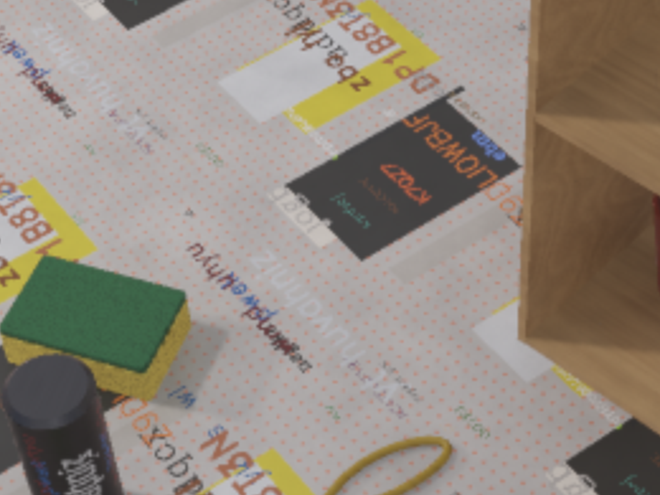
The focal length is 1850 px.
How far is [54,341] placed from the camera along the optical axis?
3.826 ft

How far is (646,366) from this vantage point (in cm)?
116.4

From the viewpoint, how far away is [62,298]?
3.902 ft

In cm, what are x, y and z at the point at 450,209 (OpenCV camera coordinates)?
(8.3, -2.6, 127.1)

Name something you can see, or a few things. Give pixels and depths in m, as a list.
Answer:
- sponge (97, 323): 1.174 m
- can (67, 450): 1.021 m

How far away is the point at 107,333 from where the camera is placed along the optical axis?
116.8cm

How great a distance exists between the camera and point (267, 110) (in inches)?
52.93

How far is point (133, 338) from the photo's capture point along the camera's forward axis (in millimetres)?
1164

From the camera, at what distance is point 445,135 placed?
131.7cm

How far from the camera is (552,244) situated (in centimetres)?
114.2
